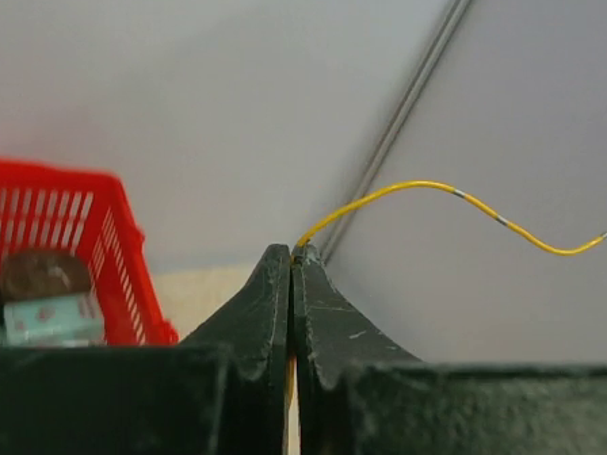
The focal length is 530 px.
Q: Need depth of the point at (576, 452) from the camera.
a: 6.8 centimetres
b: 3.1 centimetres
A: b
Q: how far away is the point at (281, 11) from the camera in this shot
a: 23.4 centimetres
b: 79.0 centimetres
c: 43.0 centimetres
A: b
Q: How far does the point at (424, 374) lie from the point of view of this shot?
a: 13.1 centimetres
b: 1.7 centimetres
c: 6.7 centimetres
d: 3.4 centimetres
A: d
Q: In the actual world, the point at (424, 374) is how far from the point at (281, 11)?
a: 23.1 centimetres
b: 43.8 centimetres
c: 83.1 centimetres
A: c
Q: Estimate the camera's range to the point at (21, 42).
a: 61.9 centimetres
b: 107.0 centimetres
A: a
